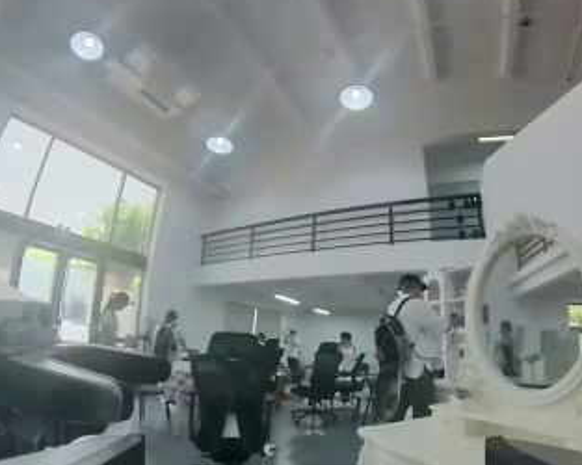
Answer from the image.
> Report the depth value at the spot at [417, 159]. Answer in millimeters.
about 4762 millimeters
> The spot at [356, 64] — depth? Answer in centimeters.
about 453.5 centimeters
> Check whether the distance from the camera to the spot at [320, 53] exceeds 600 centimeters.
no
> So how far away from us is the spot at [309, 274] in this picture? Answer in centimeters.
about 484.5 centimeters
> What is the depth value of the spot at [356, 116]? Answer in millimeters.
about 5376 millimeters
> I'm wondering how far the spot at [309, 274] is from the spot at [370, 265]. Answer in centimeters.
about 108.8 centimeters
